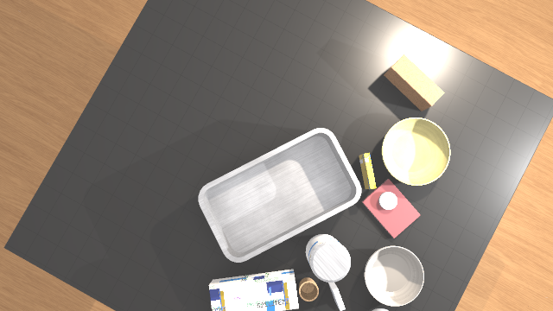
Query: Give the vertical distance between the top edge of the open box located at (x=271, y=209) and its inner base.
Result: Around 5 centimetres.
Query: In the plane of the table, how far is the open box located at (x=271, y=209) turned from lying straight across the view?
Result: Around 27 deg.
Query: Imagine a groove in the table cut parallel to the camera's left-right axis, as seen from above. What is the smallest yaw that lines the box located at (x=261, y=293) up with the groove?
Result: Around 7 deg.
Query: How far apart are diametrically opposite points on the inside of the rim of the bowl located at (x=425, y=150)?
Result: Around 12 centimetres.
